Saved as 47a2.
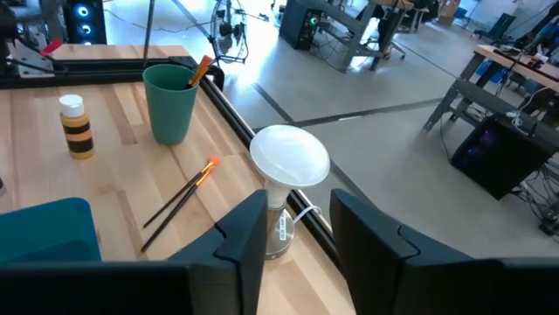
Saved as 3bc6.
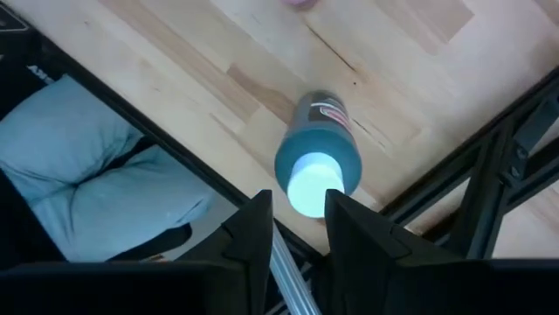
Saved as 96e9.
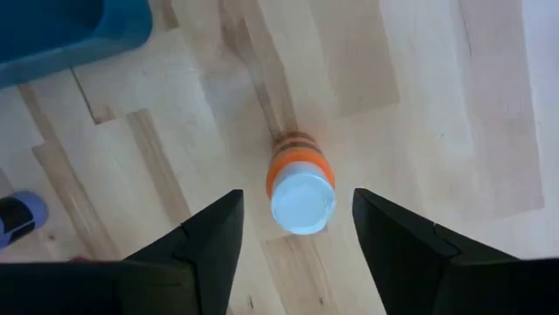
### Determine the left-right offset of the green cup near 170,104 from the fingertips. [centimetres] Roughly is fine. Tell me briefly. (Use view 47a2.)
Maybe 18 cm left.

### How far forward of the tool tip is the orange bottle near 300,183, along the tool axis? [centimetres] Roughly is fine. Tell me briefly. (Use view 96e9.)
1 cm along the approach axis.

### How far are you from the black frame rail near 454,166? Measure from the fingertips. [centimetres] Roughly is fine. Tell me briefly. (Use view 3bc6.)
It's 22 cm.

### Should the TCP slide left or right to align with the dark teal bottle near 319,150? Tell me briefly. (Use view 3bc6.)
I'm going with right.

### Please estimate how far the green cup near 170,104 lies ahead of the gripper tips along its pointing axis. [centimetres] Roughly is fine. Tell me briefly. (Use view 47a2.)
36 cm ahead.

